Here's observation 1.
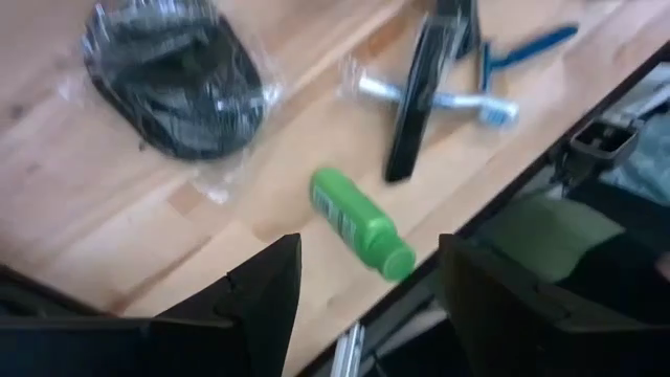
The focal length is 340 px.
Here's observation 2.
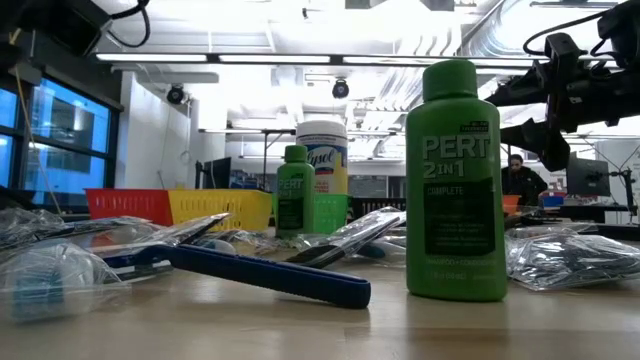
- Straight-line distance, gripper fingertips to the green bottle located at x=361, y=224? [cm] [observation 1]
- 9.2 centimeters.
